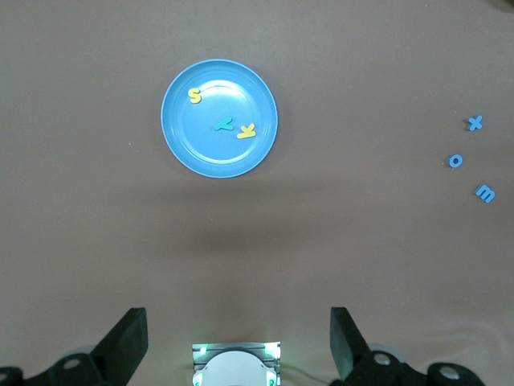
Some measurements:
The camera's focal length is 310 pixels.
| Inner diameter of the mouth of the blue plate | 18.6 centimeters |
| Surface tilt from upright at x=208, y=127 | 88 deg |
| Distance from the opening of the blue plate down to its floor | 1.7 centimeters |
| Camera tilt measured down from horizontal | 74 deg |
